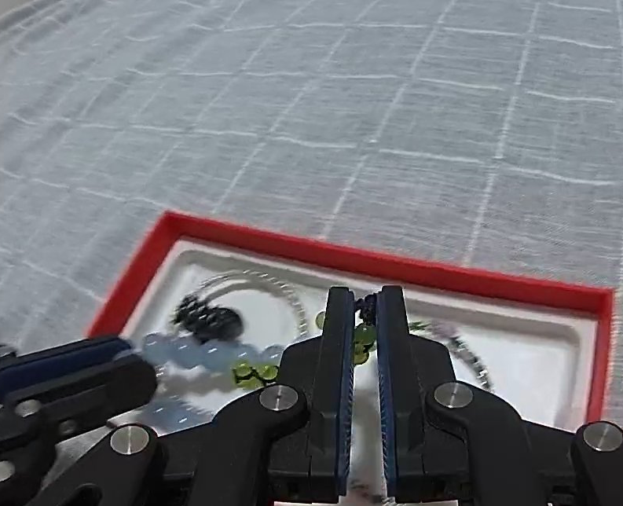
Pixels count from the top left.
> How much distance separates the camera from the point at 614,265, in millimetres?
187 millimetres
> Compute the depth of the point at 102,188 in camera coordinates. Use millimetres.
320 millimetres
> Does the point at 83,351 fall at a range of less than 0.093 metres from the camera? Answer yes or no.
no
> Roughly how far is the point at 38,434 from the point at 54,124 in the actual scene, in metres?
0.370 metres
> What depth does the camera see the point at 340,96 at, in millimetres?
318 millimetres
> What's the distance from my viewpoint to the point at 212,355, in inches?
7.0 inches
